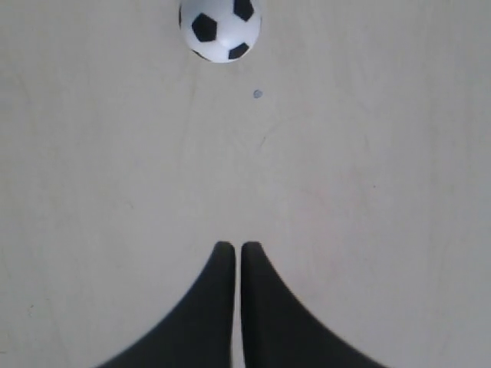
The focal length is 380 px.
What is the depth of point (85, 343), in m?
0.18
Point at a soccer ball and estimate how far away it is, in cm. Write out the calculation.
Position in the image: (220, 30)
Edges: (181, 31), (259, 31)
Apparent size = 259 - 181 = 78 px
Actual size ≈ 3.3 cm
Distance = focal length * actual size / apparent size = 380 * 3.3 / 78 = 16.1 cm
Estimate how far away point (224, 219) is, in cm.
19.7
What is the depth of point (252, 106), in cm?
19.4
